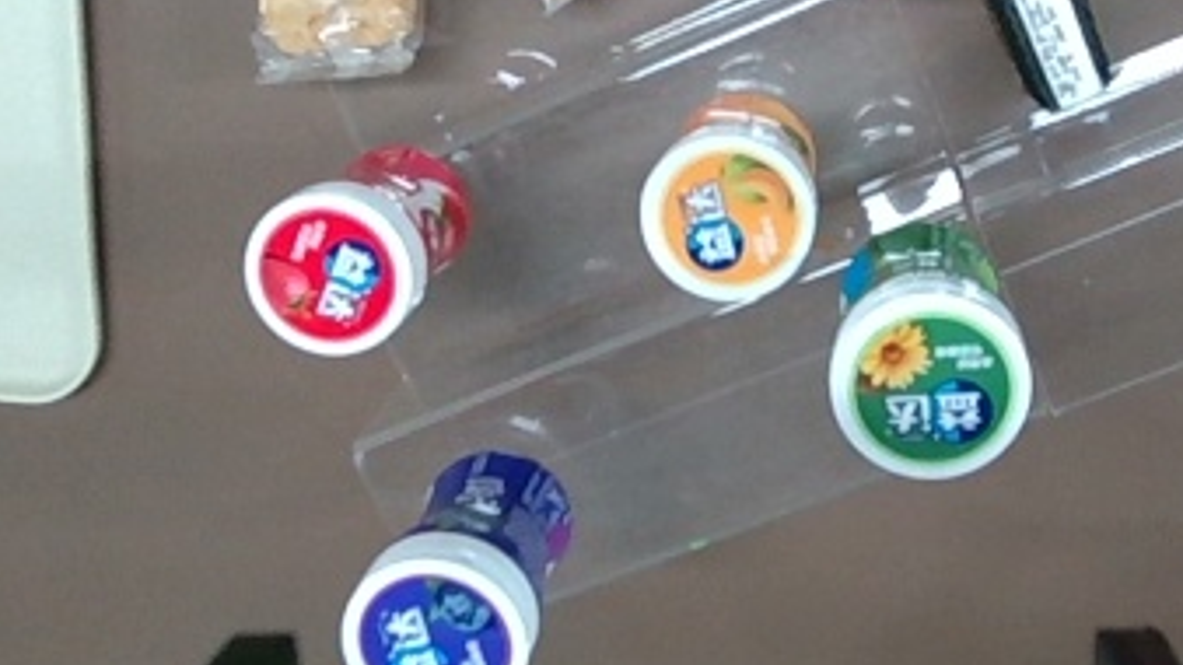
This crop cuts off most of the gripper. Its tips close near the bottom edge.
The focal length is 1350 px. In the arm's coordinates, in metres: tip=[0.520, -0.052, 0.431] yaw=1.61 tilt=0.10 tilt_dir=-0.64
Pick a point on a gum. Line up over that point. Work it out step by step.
Gum: at (929, 369)
Spot straight below the gripper: (842, 95)
Gap right in the picture ≈ 0.031 m
Gap up in the picture ≈ -0.042 m
Picture right, in the arm's axes = (cos(yaw), sin(yaw)) = (cos(1.61), sin(1.61)) = (-0.039, 0.999)
Picture up, in the arm's axes = (-sin(yaw), cos(yaw)) = (-0.999, -0.039)
Move = gap right × picture right + gap up × picture up = 0.031 × (-0.039, 0.999) + (-0.042) × (-0.999, -0.039) = (0.041, 0.033) m
New position = tip + move = (0.520, -0.052) + (0.041, 0.033) = (0.561, -0.019) m
Length of the move = √(0.041² + 0.033²) = 0.053 m
Lined up to begin with (within 0.02 m)? 0.053 ≥ 0.02, so no
